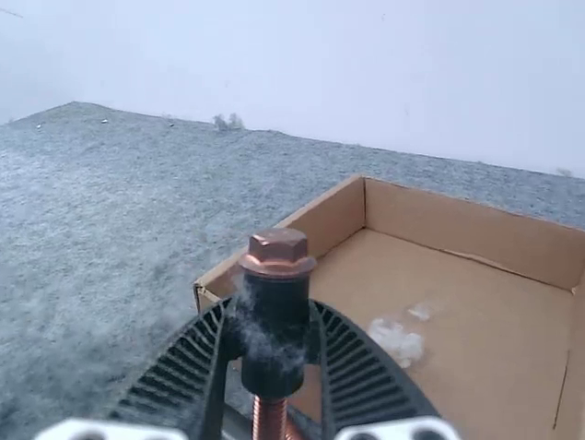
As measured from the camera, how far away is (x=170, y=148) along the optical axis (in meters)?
0.446

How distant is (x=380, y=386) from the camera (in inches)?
3.37

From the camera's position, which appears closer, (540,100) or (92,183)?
(540,100)

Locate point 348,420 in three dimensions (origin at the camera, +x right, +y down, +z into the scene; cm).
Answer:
(1.1, 3.8, 7.8)

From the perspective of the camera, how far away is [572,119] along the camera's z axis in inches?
12.88

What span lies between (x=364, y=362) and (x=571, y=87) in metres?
0.331

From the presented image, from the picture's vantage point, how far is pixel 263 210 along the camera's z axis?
32.4cm

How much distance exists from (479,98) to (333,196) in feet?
0.619

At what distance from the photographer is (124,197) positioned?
35.5cm

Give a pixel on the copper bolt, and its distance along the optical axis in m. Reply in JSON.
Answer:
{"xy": [277, 253], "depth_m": 0.105}

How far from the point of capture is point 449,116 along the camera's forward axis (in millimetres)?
372

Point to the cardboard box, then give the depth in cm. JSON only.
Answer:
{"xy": [321, 219], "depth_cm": 25.0}

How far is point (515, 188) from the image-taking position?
13.05 inches

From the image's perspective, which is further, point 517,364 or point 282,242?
point 517,364

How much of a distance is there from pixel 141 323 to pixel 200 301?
68 millimetres

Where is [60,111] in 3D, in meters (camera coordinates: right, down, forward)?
(-0.317, -0.148, 0.576)

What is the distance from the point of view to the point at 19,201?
358 millimetres

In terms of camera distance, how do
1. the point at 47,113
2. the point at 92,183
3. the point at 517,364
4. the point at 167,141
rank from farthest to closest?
the point at 47,113
the point at 167,141
the point at 92,183
the point at 517,364

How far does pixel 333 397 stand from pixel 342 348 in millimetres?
16
